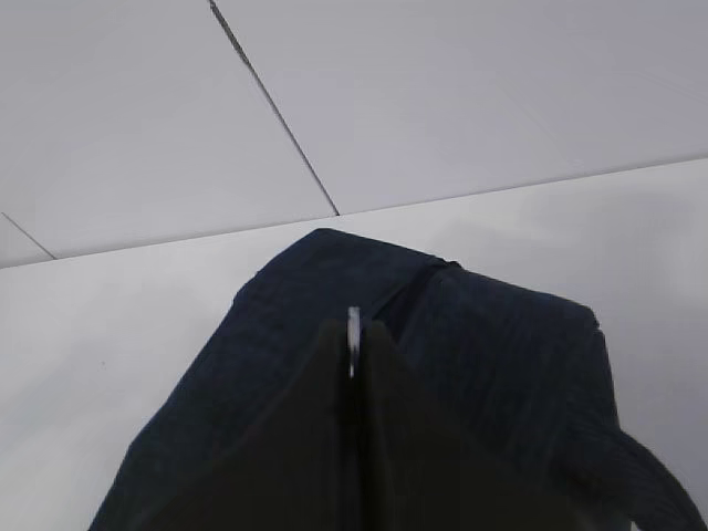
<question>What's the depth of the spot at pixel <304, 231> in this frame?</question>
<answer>20.9 in.</answer>
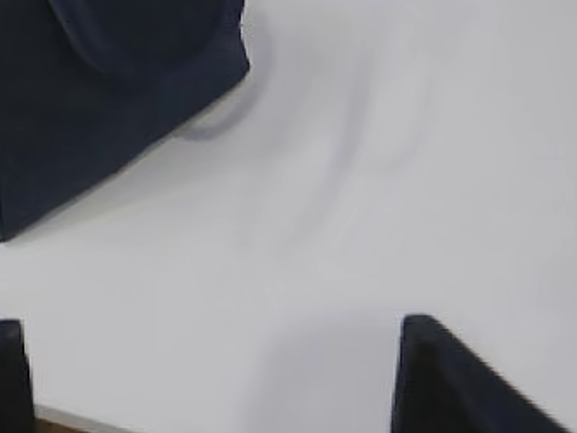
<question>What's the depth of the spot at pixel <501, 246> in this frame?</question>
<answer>21.6 in.</answer>
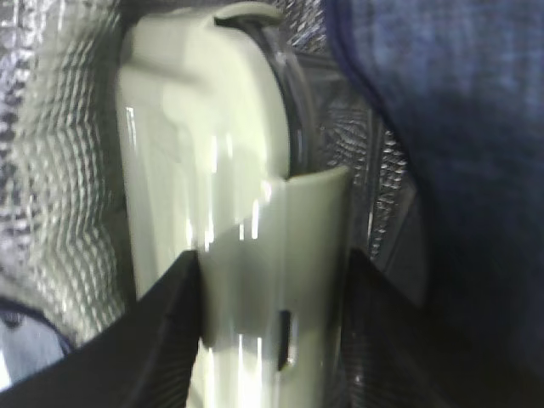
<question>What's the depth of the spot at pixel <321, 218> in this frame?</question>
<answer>3.7 in.</answer>
